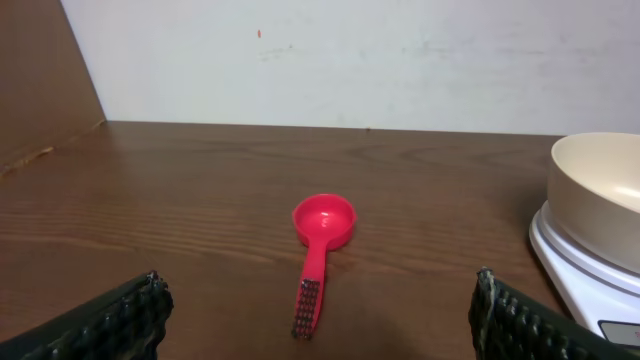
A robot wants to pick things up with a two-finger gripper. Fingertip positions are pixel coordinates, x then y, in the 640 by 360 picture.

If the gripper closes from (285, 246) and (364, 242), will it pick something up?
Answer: Yes

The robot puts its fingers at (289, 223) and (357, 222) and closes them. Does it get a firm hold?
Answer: Yes

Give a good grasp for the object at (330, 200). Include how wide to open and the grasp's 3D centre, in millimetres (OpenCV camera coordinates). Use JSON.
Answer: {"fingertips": [[294, 264], [339, 262]], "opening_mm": 44, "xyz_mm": [-5, 81, 315]}

